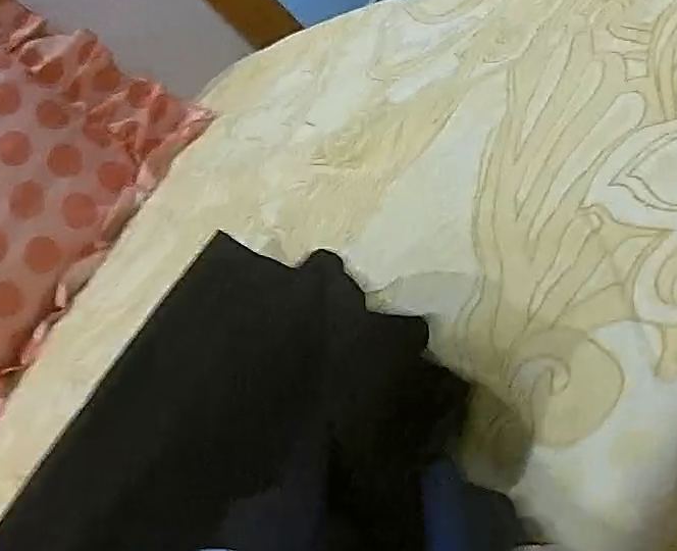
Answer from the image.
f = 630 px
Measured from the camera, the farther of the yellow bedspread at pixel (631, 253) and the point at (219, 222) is the point at (219, 222).
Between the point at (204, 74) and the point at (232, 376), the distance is 584 millimetres.
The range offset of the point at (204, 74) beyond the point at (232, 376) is 509 millimetres.
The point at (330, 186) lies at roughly 246 millimetres from the camera.
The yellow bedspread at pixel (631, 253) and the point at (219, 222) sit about 221 millimetres from each other.
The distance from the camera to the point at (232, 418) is 166 millimetres.
